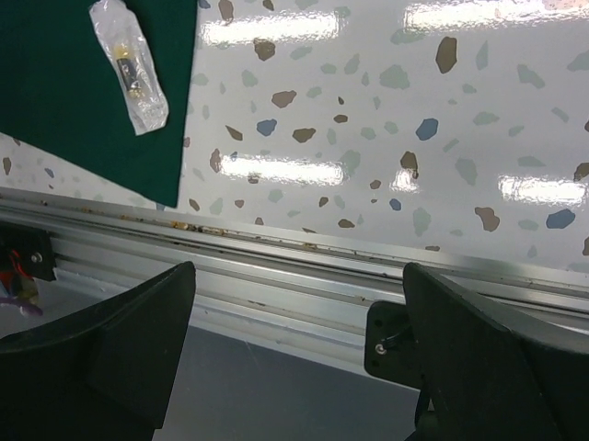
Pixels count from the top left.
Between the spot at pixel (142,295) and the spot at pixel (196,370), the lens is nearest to the spot at pixel (142,295).
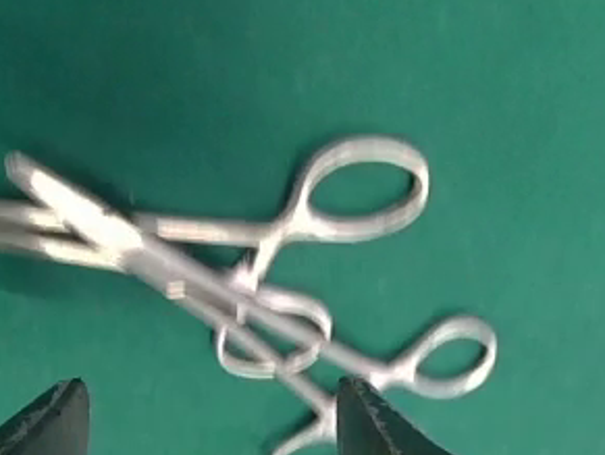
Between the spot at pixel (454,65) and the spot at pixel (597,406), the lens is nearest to the spot at pixel (454,65).
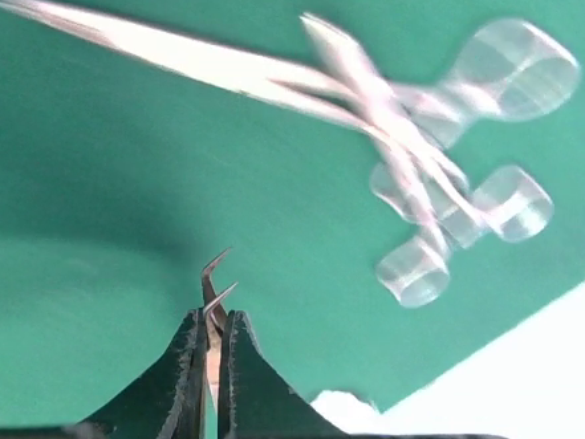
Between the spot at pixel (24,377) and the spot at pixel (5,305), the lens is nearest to the spot at pixel (5,305).
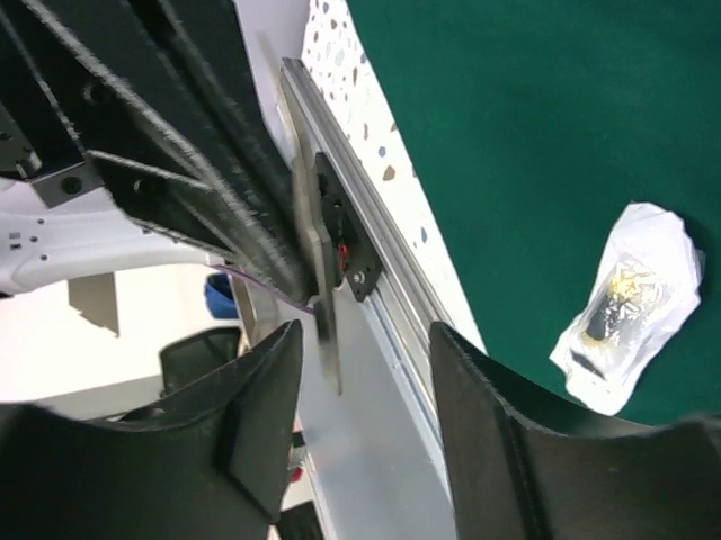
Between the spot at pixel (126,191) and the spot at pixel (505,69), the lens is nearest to the spot at pixel (126,191).
